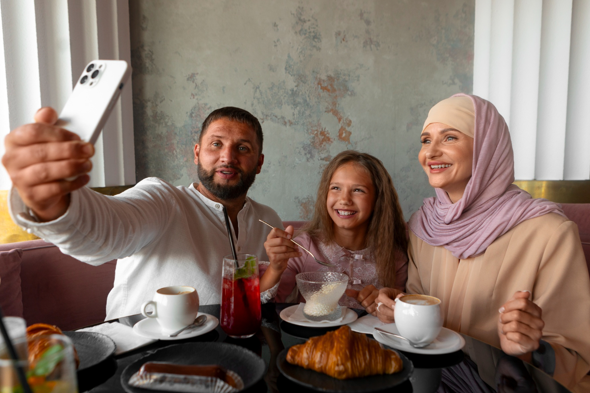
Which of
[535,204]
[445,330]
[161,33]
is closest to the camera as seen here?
[445,330]

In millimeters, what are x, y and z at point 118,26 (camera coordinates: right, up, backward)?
(-1108, 1066, -2562)

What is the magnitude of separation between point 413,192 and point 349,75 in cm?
99

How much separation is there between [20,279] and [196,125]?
1.52 metres

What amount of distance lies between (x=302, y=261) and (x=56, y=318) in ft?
3.64

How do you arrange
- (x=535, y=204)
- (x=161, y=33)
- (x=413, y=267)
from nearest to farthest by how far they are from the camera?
1. (x=535, y=204)
2. (x=413, y=267)
3. (x=161, y=33)

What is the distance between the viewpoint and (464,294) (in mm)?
1515

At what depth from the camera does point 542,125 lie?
2.81 meters

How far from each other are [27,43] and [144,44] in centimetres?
77

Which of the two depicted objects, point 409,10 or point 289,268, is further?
point 409,10

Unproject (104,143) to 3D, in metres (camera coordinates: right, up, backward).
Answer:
(-1.17, 0.32, -2.50)

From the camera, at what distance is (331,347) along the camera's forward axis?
0.79 meters

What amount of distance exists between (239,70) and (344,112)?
0.80 m

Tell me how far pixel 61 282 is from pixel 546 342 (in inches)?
73.7

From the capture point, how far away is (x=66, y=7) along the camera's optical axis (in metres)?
2.25

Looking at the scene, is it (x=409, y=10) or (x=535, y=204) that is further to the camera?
(x=409, y=10)

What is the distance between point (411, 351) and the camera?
928 millimetres

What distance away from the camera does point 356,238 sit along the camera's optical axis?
6.56ft

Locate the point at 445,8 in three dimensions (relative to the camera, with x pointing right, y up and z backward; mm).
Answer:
(1095, 1362, -2970)

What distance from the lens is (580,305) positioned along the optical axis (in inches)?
50.7

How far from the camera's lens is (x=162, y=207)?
1469 mm

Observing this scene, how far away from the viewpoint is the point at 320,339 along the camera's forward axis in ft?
2.70
